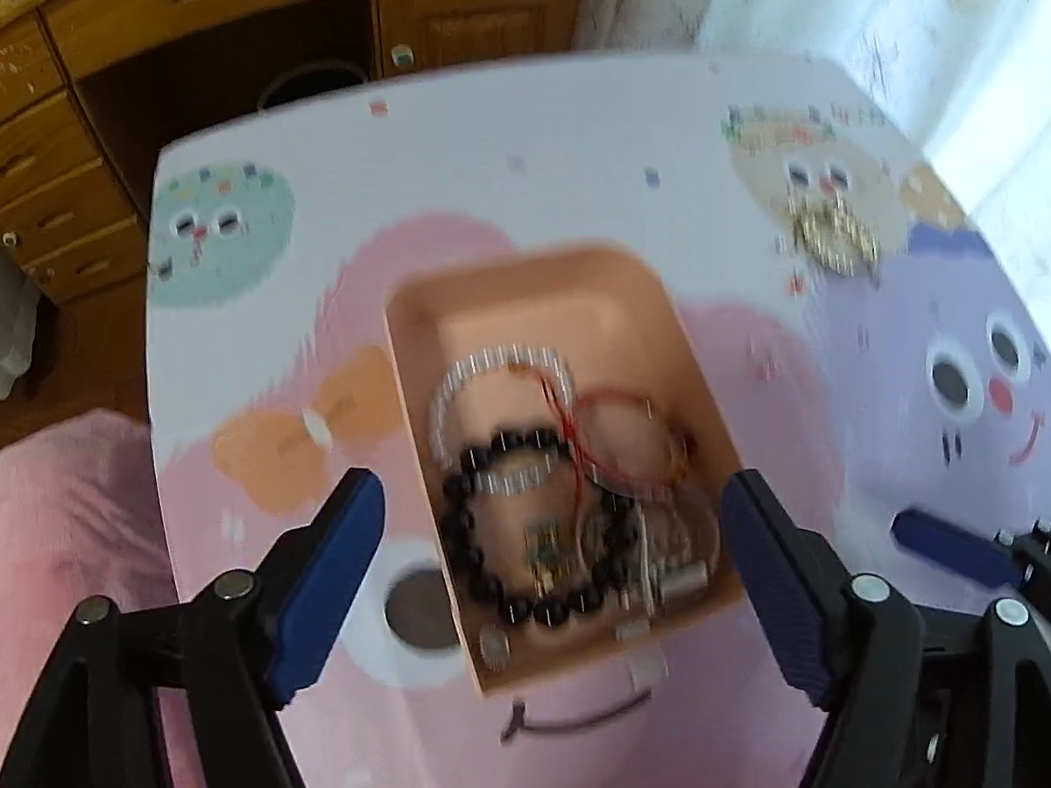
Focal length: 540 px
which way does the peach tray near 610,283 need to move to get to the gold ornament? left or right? Right
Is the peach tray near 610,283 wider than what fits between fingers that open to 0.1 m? Yes
